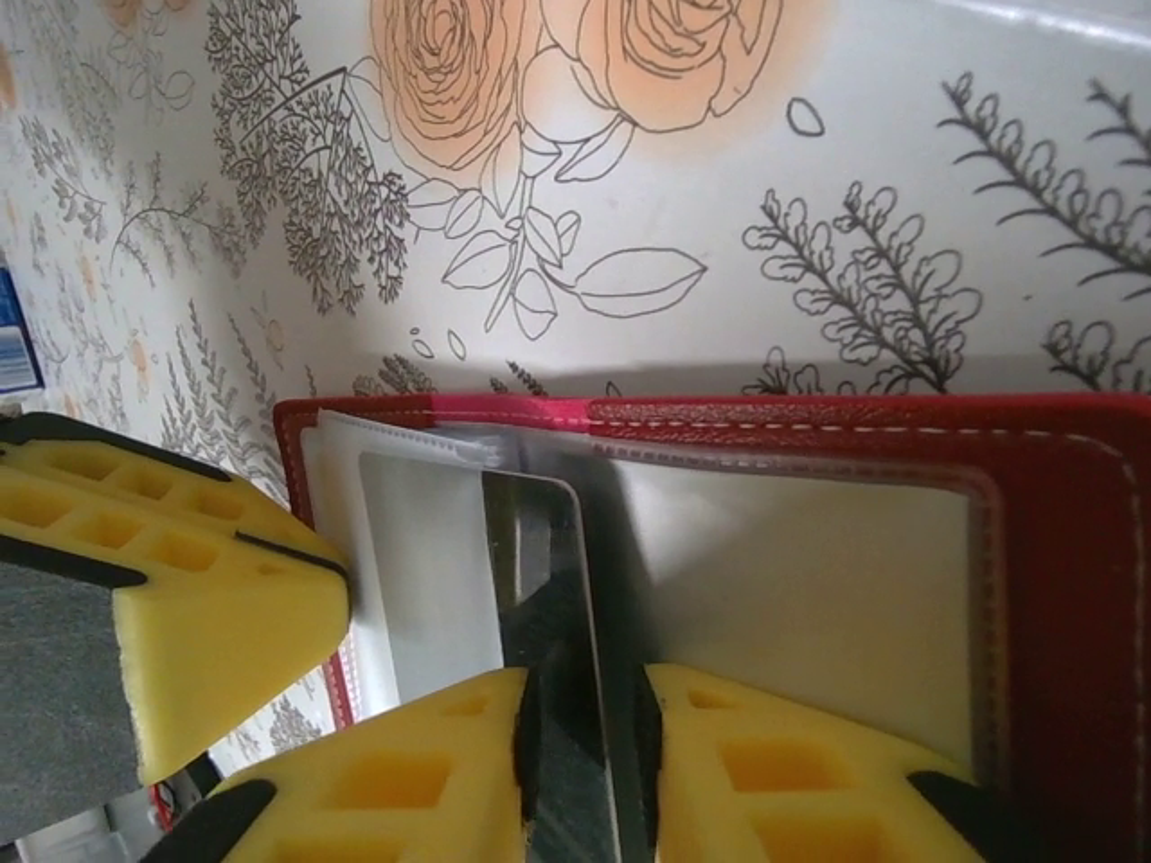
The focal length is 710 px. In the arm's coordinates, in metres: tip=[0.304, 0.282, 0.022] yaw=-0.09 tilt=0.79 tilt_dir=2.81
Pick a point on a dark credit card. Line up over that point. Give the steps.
Dark credit card: at (549, 576)
Spot straight below the gripper: (601, 690)
Offset right in the picture ≈ -0.008 m
Offset up in the picture ≈ 0.014 m
Picture right, in the arm's axes = (cos(yaw), sin(yaw)) = (cos(-0.09), sin(-0.09)) = (0.996, -0.090)
Picture up, in the arm's axes = (-sin(yaw), cos(yaw)) = (0.090, 0.996)
Move = offset right × picture right + offset up × picture up = -0.008 × (0.996, -0.090) + 0.014 × (0.090, 0.996) = (-0.007, 0.015) m
Goal = tip + move = (0.304, 0.282) + (-0.007, 0.015) = (0.297, 0.297) m
Distance to move = √((-0.007)² + 0.015²) = 0.017 m
Already lined up (within 0.02 m)? 0.017 < 0.02, so yes
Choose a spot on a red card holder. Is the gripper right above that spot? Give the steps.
Red card holder: at (1061, 542)
Spot straight below the gripper: (601, 690)
Offset right in the picture ≈ 0.048 m
Offset up in the picture ≈ 0.034 m
Picture right, in the arm's axes = (cos(yaw), sin(yaw)) = (cos(-0.09), sin(-0.09)) = (0.996, -0.090)
Picture up, in the arm's axes = (-sin(yaw), cos(yaw)) = (0.090, 0.996)
Move = offset right × picture right + offset up × picture up = 0.048 × (0.996, -0.090) + 0.034 × (0.090, 0.996) = (0.051, 0.030) m
Goal = tip + move = (0.304, 0.282) + (0.051, 0.030) = (0.355, 0.312) m
Distance to move = √(0.051² + 0.030²) = 0.059 m
Lined up (within 0.02 m)? 0.059 ≥ 0.02, so no
